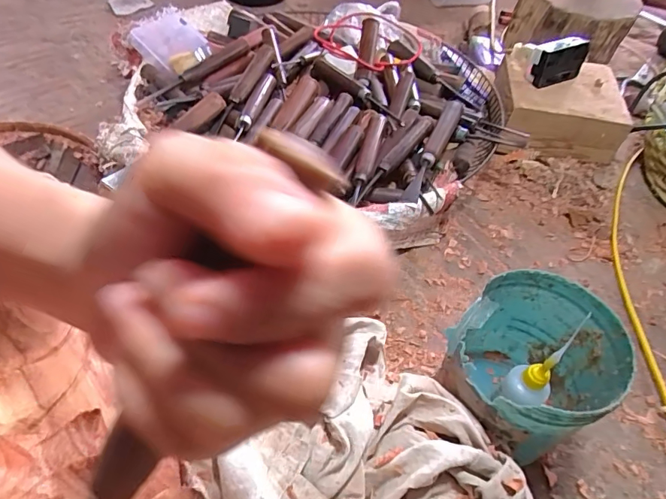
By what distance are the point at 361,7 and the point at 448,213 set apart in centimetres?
42.4

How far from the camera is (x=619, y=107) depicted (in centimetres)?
60.8

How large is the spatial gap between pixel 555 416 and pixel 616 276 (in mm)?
298

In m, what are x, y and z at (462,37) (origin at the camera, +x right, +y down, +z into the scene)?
(0.265, -0.433, 0.939)

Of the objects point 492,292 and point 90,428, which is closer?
point 90,428

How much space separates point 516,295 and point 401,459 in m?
0.167

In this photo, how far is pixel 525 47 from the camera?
64.2 cm

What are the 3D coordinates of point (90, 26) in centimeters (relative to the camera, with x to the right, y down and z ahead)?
(-44.3, -40.7, 84.0)

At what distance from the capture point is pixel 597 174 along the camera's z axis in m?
0.628

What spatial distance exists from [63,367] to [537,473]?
1.160 ft

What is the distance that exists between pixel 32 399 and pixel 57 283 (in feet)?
0.258

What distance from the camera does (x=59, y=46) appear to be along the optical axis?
79.5 cm

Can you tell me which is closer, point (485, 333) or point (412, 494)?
point (412, 494)

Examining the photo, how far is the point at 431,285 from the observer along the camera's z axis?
19.24 inches

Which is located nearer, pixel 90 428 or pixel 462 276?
pixel 90 428

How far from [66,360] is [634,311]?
1.706 feet

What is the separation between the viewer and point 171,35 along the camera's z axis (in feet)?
2.158

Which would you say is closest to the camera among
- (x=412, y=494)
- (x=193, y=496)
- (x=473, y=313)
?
(x=193, y=496)

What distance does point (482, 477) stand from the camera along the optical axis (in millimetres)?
284

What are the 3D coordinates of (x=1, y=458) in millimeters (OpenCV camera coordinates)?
(-111, 70, 153)

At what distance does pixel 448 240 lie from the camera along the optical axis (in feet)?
1.755

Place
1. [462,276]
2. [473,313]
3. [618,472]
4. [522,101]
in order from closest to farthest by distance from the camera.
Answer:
[473,313], [618,472], [462,276], [522,101]

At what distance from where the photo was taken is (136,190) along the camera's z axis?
0.113 metres
